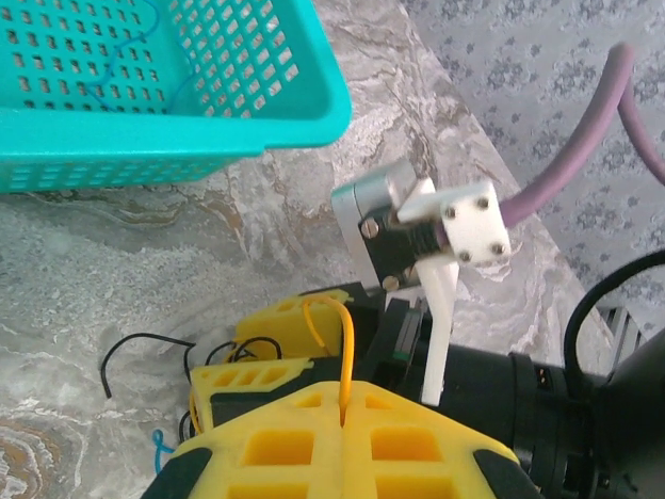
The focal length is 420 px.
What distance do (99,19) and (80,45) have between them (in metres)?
0.027

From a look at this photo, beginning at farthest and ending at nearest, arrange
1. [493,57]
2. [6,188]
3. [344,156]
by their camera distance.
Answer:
[493,57] > [344,156] > [6,188]

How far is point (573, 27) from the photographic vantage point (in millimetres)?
494

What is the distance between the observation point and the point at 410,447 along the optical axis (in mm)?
72

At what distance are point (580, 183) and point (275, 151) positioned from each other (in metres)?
0.451

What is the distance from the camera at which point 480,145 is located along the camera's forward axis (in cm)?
50.7

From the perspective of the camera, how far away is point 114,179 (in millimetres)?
214

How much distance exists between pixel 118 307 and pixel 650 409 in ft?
0.718

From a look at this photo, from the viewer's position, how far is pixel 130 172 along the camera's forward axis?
20.5 cm

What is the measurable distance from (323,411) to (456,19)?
2.059ft

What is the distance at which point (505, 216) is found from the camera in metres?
0.115

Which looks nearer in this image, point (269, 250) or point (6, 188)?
point (6, 188)

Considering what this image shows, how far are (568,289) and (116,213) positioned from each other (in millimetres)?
496

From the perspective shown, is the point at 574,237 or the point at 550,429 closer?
the point at 550,429

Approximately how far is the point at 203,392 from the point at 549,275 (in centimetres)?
45.1

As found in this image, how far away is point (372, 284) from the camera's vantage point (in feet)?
0.447

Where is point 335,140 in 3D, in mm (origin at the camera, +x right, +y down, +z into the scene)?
(1, -51, 194)

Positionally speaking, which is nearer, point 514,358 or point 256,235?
point 514,358

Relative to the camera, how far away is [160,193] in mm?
247

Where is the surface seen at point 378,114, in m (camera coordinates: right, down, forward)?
(0.045, -0.131, 0.407)

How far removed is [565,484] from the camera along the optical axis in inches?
5.38

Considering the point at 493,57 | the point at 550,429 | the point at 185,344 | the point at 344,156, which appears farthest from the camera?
the point at 493,57

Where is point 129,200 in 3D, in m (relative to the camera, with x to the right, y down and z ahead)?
(-0.114, -0.027, 0.235)
